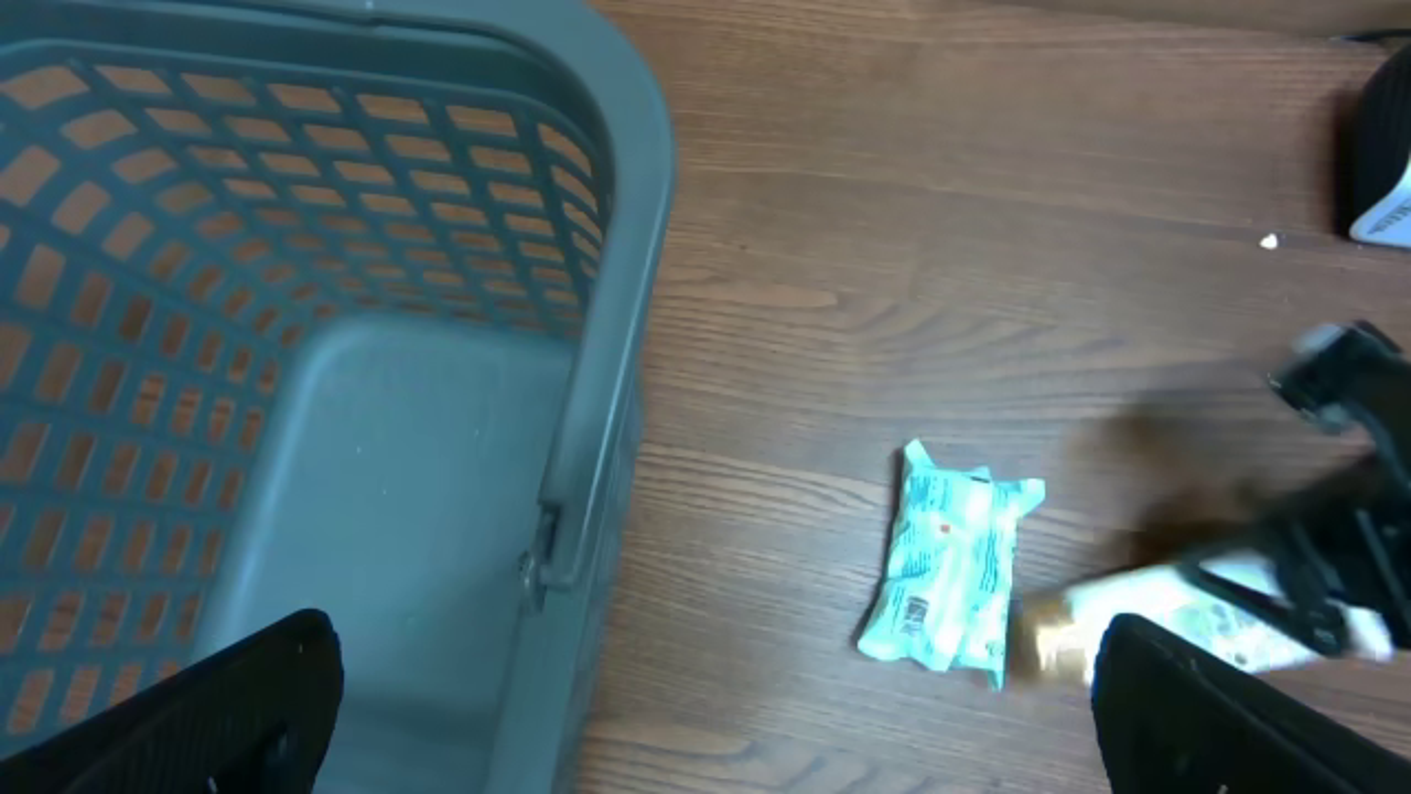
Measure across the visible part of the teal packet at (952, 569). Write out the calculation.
Real span ≈ 11.3 cm
Opposite edges: (929, 666), (976, 471)
Span in pixels = √((976 − 929)² + (666 − 471)²) = 201 px
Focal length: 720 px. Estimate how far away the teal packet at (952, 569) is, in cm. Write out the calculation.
Depth = focal length × real span / span in pixels = 720 × 11.3 / 201 = 40.5 cm
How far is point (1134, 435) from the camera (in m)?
0.447
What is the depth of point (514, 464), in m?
0.438
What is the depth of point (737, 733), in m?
0.417
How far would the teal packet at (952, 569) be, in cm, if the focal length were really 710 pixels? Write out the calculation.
Depth = focal length × real span / span in pixels = 710 × 11.3 / 201 = 39.9 cm
